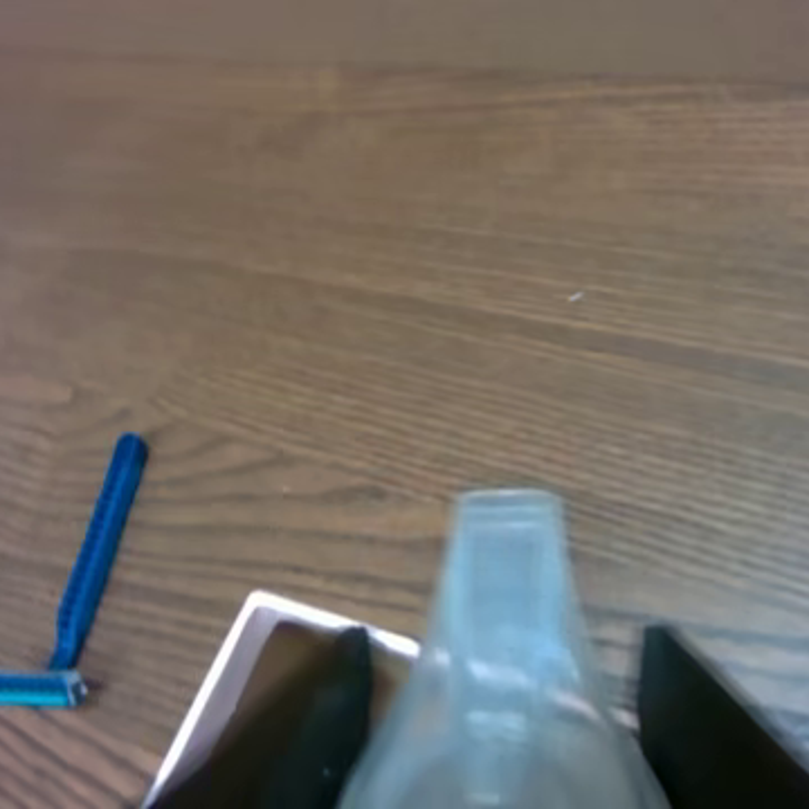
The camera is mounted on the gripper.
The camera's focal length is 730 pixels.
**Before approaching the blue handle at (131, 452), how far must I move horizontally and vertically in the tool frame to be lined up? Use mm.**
Left: 161 mm, then down: 82 mm

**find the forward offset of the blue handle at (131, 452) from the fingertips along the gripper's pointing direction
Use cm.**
21 cm

